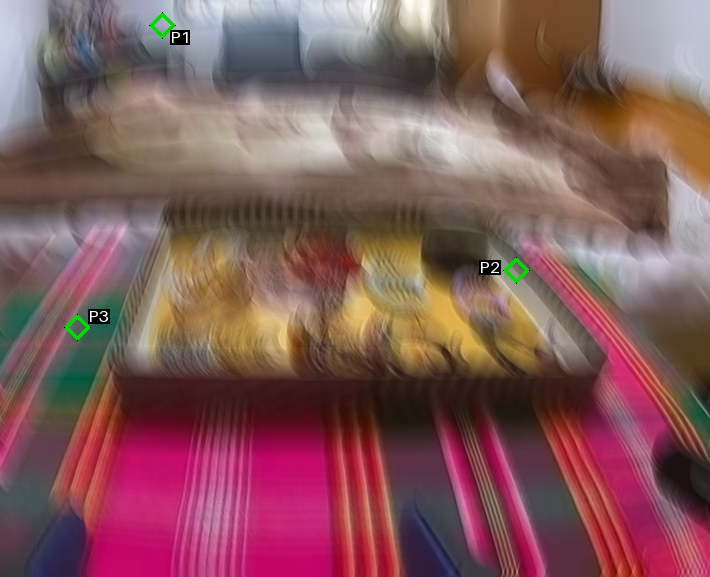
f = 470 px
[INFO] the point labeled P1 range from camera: 2285 millimeters.
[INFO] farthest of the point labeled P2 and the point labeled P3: The point labeled P2.
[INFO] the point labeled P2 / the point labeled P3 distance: 383 millimeters.
